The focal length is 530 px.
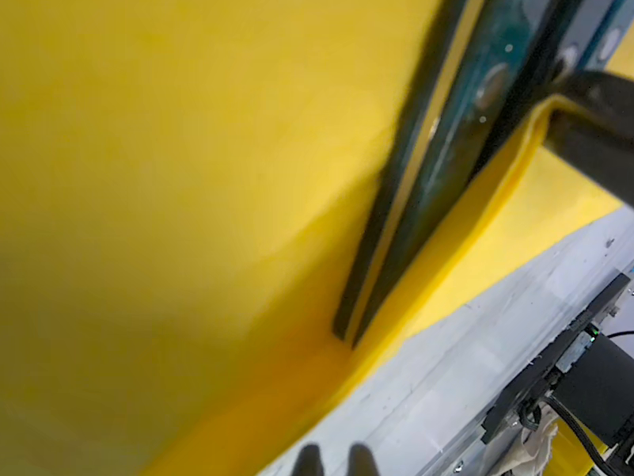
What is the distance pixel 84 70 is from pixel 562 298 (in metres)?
0.320

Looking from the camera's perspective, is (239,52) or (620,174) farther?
(620,174)

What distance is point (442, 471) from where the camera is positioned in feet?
1.213

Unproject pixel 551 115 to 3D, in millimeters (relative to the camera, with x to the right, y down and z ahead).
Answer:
(35, -17, 76)

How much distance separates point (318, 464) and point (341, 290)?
0.086 feet

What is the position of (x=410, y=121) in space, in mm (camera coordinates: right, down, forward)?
(13, -16, 75)

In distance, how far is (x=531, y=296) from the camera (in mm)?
240

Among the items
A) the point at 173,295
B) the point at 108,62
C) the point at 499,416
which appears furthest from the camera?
the point at 499,416

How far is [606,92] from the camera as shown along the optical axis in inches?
2.77

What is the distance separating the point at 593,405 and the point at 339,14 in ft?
1.409

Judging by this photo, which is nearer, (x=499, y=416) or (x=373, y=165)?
(x=373, y=165)

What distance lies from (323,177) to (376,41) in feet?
0.061

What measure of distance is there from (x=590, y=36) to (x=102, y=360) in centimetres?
8.4

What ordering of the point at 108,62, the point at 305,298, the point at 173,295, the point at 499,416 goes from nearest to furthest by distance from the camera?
the point at 108,62 < the point at 173,295 < the point at 305,298 < the point at 499,416

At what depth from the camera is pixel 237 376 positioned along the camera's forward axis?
89mm

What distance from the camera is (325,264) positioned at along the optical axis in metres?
0.087

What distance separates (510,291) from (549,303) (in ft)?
0.319

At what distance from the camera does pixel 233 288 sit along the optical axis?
7.3cm

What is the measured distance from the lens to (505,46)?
0.068 metres

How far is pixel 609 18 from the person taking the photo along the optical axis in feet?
0.276

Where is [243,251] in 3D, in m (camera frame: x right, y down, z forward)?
(-0.009, 0.001, 0.070)

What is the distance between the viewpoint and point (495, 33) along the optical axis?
65 mm

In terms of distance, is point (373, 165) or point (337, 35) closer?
point (337, 35)
